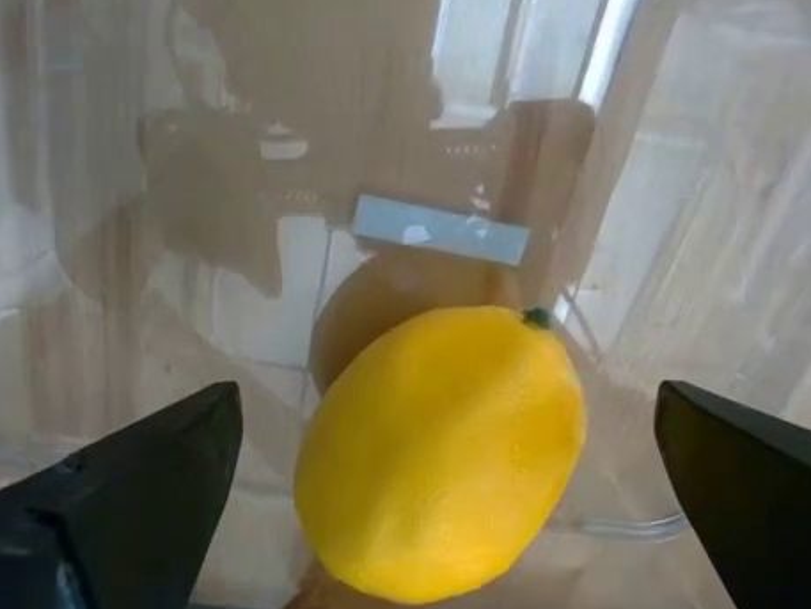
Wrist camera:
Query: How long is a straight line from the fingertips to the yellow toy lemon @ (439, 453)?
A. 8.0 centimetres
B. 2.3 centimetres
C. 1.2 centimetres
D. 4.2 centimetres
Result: C
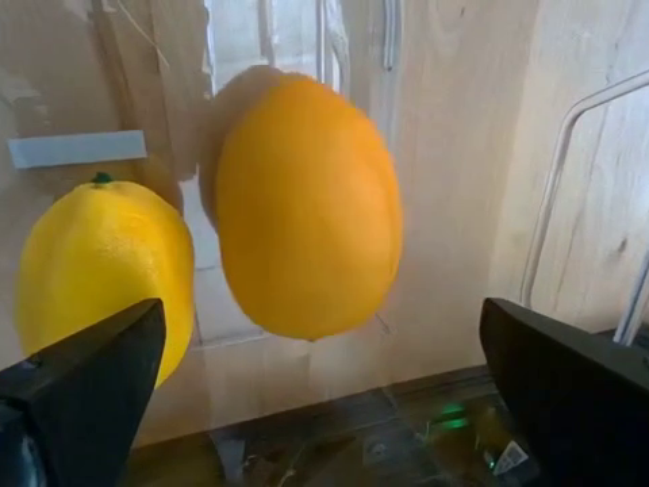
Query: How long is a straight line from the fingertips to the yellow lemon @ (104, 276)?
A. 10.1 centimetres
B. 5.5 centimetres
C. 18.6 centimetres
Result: B
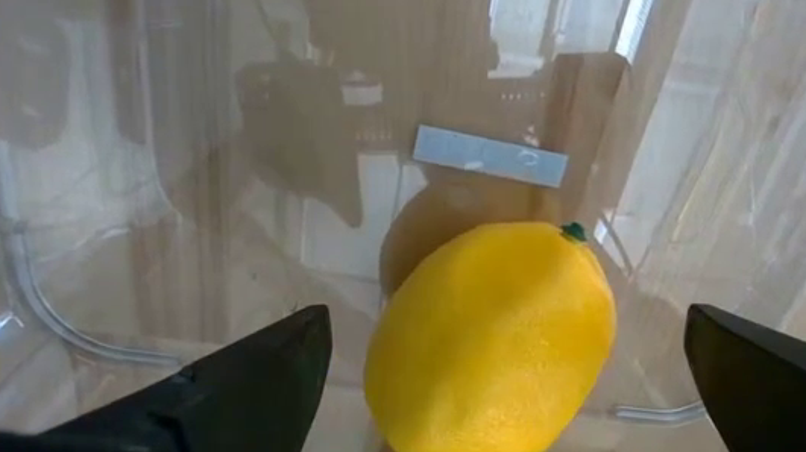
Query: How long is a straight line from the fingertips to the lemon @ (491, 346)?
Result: 1.5 centimetres
